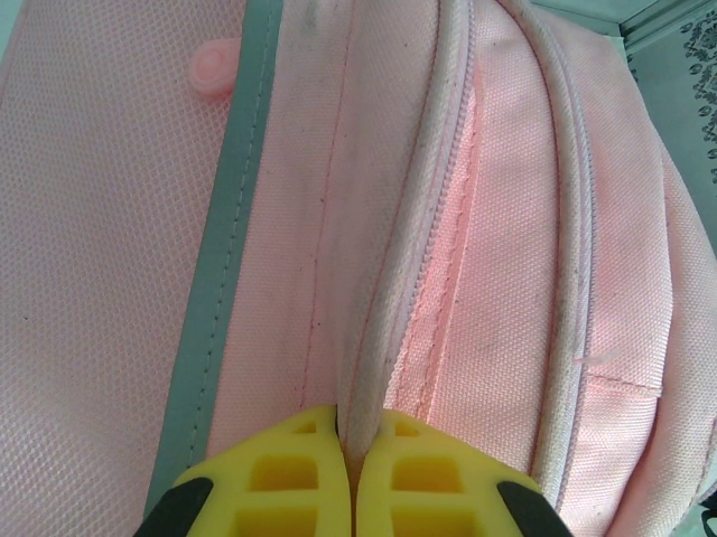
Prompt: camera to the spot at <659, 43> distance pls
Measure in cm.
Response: about 63.2 cm

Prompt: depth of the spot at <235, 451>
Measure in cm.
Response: about 7.2 cm

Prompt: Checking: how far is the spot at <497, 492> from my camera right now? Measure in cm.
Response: about 6.1 cm

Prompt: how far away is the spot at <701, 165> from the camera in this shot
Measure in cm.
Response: about 60.6 cm

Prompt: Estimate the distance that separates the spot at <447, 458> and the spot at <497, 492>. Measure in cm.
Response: about 1.1 cm

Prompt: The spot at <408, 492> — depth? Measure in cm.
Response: about 6.1 cm

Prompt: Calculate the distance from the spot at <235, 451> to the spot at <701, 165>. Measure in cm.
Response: about 75.7 cm

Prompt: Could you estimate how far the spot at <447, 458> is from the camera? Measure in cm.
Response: about 7.1 cm

